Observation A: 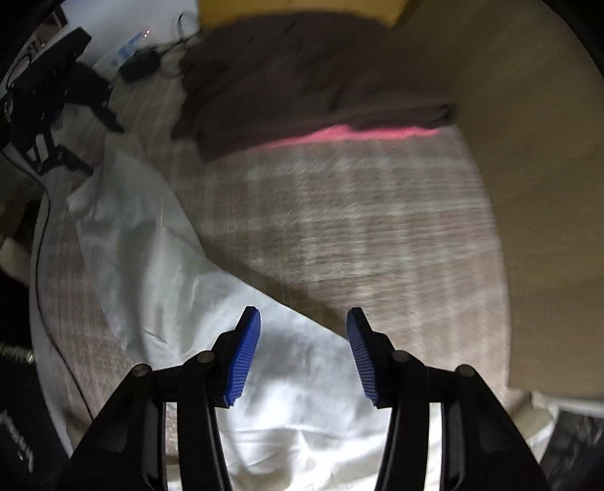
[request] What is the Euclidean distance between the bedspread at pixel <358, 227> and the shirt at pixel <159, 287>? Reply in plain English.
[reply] Straight-line distance, the bedspread at pixel <358, 227> to the shirt at pixel <159, 287>: 16.0cm.
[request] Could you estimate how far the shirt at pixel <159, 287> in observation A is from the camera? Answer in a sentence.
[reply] Along the camera's viewing axis, the shirt at pixel <159, 287> in observation A is 15.5cm out.
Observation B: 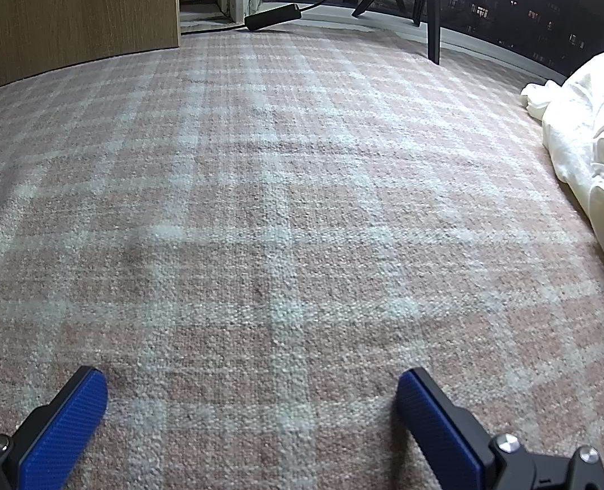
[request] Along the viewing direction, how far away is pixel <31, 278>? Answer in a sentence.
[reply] The estimated depth of pixel <31, 278> from the camera is 11.5cm.
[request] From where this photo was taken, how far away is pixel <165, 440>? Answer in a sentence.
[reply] In this image, the depth of pixel <165, 440> is roughly 8.5cm.
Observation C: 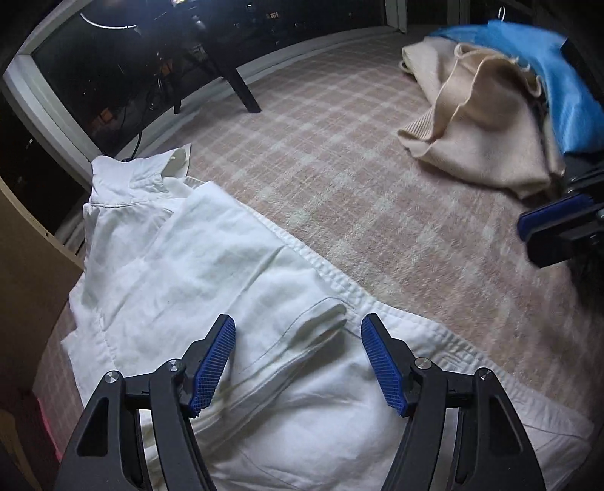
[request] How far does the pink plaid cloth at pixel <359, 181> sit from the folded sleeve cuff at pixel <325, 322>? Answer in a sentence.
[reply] The distance of the folded sleeve cuff at pixel <325, 322> from the pink plaid cloth at pixel <359, 181> is about 14.3cm.
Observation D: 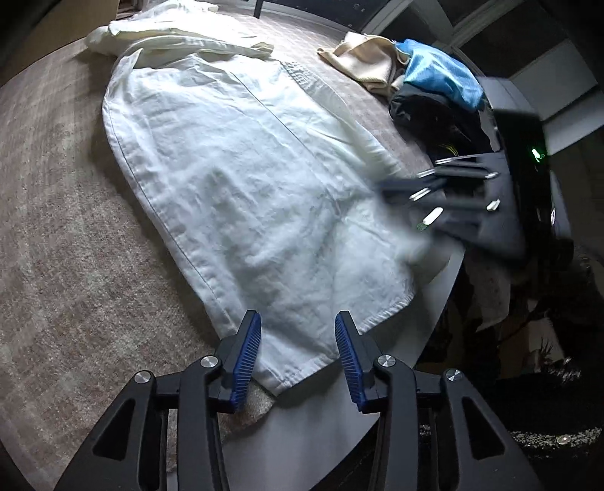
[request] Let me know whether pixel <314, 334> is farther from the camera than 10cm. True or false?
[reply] True
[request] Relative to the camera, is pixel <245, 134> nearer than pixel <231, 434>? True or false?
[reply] False
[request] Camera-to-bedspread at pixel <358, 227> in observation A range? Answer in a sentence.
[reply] The range from the camera to the bedspread at pixel <358, 227> in observation A is 16.7cm.
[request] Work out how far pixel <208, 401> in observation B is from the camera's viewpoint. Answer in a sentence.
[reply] From where the picture was taken, pixel <208, 401> in observation B is about 9.5cm away.
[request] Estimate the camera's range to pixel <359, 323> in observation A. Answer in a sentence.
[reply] The depth of pixel <359, 323> in observation A is 10.3cm.
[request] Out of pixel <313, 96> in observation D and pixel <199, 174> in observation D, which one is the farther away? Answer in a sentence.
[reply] Between pixel <199, 174> in observation D and pixel <313, 96> in observation D, the one that lies farther from the camera is pixel <313, 96> in observation D.
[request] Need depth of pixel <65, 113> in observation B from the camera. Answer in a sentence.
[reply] Measured from the camera, pixel <65, 113> in observation B is 21.0cm away.
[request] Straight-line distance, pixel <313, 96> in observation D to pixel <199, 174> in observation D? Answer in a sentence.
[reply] A straight line from pixel <313, 96> in observation D to pixel <199, 174> in observation D would be 16.4cm long.
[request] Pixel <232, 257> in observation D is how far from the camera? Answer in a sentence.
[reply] In camera coordinates, pixel <232, 257> in observation D has a depth of 12.3cm.
